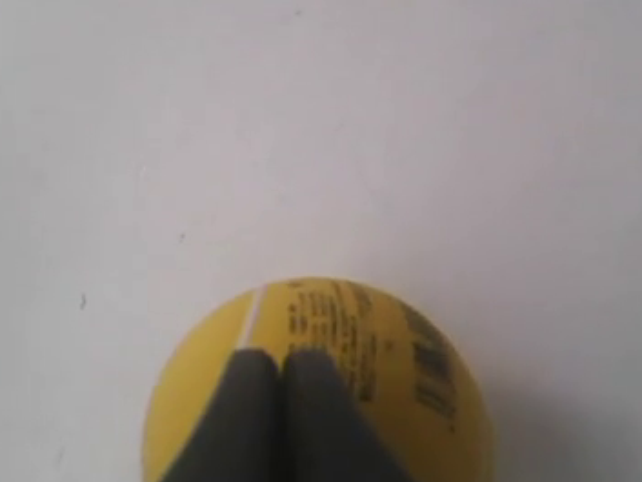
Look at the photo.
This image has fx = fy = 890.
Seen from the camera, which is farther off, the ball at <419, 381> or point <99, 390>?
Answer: Point <99, 390>
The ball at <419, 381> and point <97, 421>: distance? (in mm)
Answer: 91 millimeters
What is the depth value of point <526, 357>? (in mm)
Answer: 170 millimeters
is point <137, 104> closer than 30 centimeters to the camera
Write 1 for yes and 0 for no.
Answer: 1
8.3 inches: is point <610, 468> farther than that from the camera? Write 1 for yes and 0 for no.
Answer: 0
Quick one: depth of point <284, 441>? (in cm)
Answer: 9.5 centimeters
